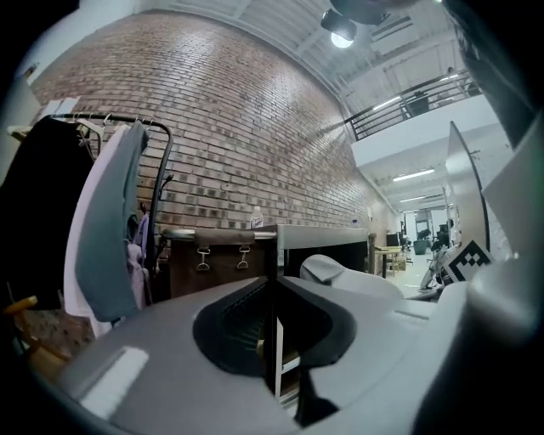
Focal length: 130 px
point (321, 121) observed depth	183 cm
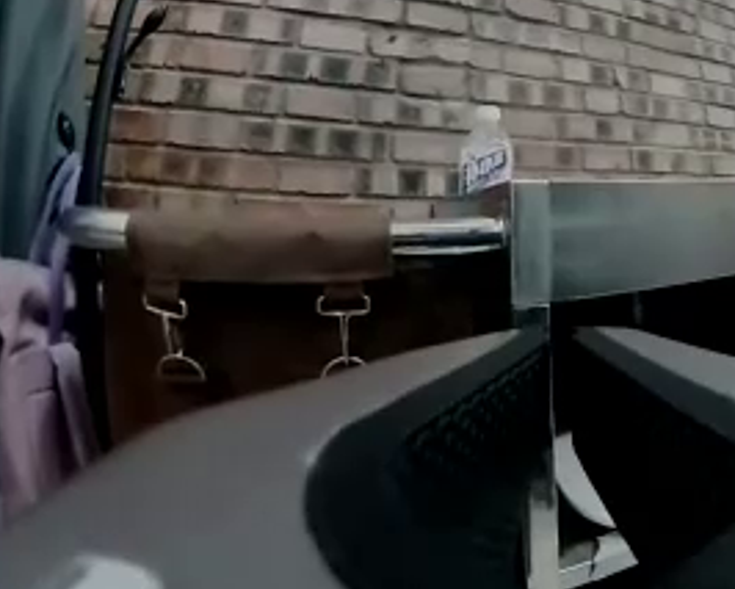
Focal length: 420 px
point (728, 139) observed depth	70 cm
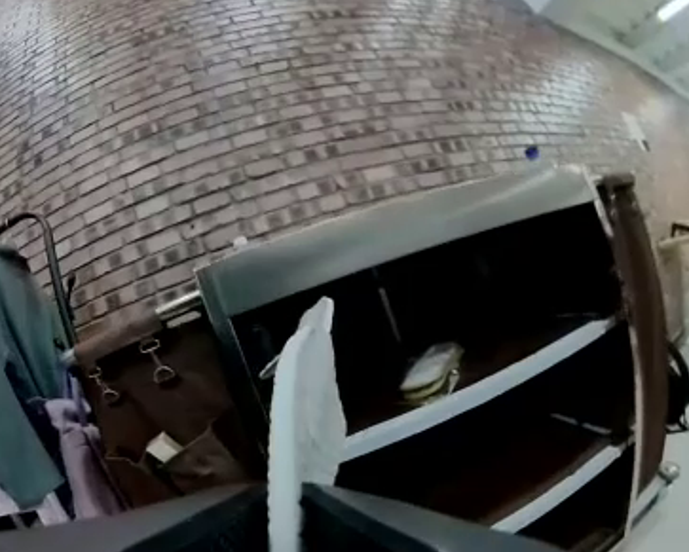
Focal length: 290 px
point (257, 325) observed depth	37 cm
